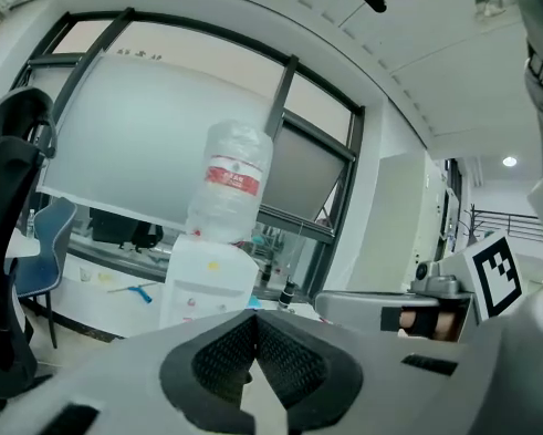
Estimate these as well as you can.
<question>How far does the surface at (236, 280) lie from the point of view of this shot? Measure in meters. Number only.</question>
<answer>0.526</answer>
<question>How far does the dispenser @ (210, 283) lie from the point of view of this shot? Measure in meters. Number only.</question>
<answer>0.489</answer>
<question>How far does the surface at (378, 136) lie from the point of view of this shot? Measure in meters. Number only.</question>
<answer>1.389</answer>
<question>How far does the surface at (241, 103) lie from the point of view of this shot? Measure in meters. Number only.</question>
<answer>1.152</answer>
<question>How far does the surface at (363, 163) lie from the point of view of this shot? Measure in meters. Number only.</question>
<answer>1.499</answer>
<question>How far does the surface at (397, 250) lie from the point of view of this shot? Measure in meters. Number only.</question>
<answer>0.998</answer>
